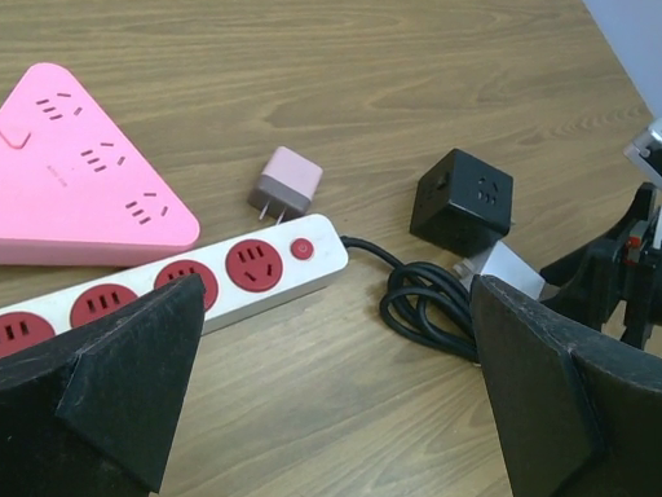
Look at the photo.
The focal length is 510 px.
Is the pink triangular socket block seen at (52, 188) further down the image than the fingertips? No.
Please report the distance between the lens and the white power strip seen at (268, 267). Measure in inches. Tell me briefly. Roughly 12.9 inches from the viewpoint.
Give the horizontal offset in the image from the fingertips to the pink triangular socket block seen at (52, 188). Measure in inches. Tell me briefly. Best guess: 6.5 inches to the left.
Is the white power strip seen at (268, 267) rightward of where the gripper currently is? no
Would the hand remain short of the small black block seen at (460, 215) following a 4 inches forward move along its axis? yes
